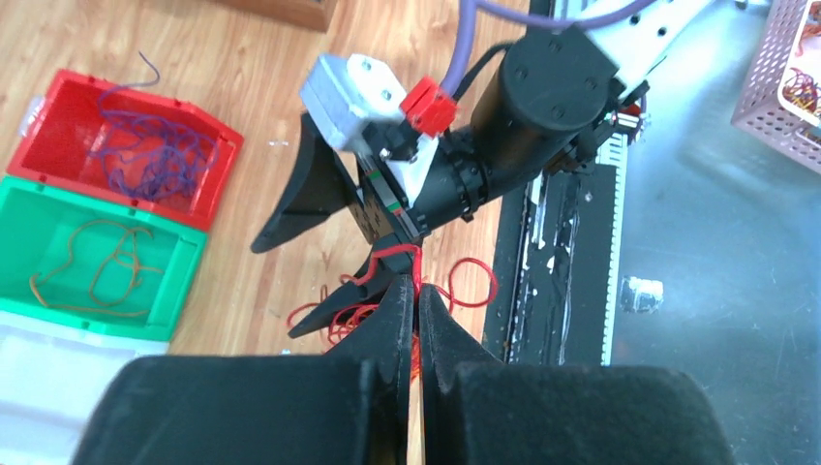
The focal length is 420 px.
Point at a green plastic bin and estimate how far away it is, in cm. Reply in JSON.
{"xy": [44, 212], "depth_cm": 44.0}
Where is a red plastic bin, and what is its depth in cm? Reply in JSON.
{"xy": [52, 160], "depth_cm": 43.5}
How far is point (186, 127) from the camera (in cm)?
46.5
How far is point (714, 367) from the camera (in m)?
0.54
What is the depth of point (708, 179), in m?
0.59
